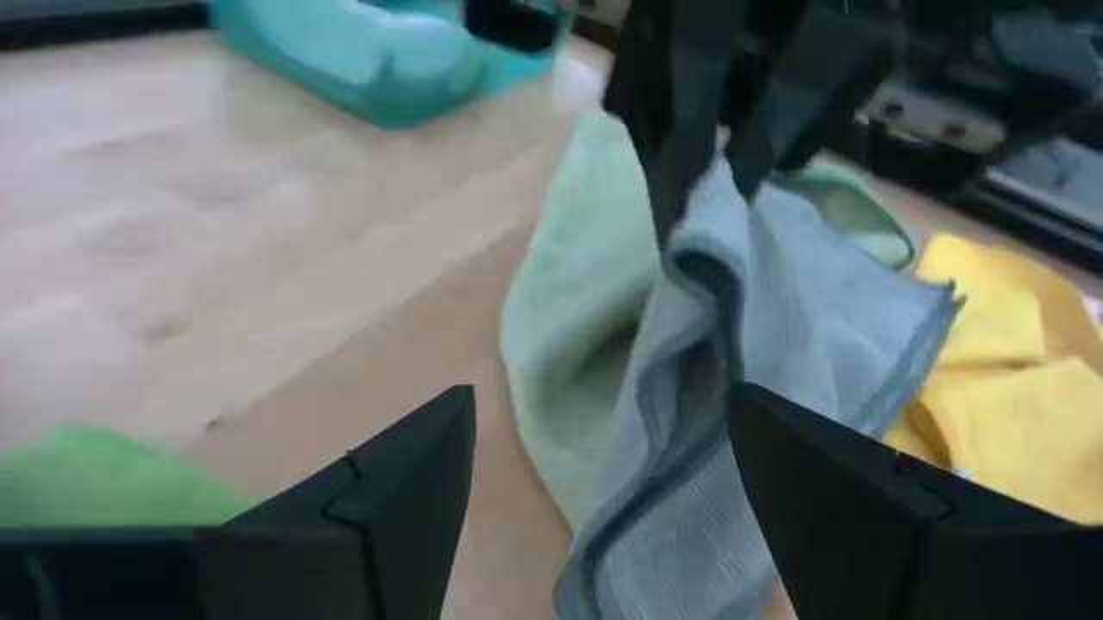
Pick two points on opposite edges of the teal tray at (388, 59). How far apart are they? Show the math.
Real size: about 24.2 cm
Opposite edges: (261, 64), (550, 64)
Size in pixels = 550 - 261 = 289 px
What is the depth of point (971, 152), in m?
0.172
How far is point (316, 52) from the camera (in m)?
0.360
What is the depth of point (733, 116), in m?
0.162
